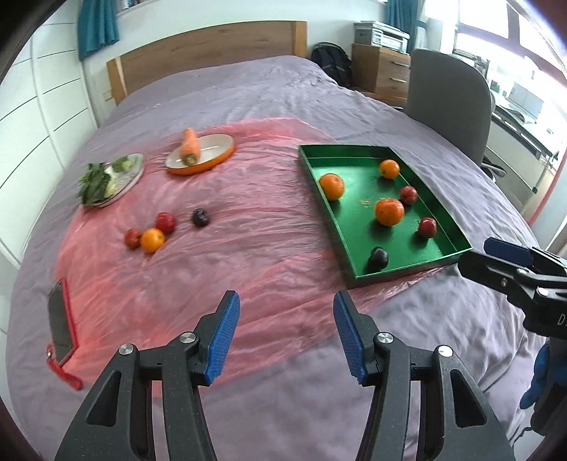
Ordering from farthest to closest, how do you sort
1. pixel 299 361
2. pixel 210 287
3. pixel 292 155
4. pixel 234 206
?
pixel 292 155 → pixel 234 206 → pixel 210 287 → pixel 299 361

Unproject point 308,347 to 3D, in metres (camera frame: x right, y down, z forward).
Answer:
(0.024, 0.111, 0.203)

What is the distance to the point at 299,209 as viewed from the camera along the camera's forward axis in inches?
12.71

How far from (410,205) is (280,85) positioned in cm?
92.2

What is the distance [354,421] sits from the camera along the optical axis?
148 millimetres

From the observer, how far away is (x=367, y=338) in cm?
7.5

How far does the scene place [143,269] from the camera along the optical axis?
0.856 feet

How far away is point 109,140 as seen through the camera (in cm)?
61.3

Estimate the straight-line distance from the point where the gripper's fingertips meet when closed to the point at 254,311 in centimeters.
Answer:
10.7

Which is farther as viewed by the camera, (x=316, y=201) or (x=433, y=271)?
(x=316, y=201)

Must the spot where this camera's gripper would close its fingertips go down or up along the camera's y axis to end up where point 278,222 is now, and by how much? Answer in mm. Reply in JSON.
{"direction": "up", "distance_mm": 58}

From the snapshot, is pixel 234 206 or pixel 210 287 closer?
pixel 210 287

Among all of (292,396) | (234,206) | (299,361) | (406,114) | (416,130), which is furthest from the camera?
(406,114)

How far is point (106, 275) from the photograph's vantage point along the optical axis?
0.25 metres

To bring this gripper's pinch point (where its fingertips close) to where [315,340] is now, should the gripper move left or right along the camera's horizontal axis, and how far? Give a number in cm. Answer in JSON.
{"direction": "right", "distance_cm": 3.3}

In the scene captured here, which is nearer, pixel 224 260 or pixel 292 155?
pixel 224 260

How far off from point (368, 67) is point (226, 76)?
1.13m

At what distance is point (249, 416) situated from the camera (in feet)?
0.52

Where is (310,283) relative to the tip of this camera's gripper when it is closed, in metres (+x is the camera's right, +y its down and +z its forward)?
(0.030, 0.016, 0.117)

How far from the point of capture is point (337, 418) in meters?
0.15

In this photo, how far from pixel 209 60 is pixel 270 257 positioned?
1632 millimetres

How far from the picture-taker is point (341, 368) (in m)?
0.19

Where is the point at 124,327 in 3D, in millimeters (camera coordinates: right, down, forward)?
(-204, 112, 205)

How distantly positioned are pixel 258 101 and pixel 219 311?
0.84 metres

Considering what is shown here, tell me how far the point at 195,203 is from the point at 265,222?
0.428 feet

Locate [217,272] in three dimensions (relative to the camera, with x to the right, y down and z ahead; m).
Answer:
(-0.083, 0.040, 0.259)

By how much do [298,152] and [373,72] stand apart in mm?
1532
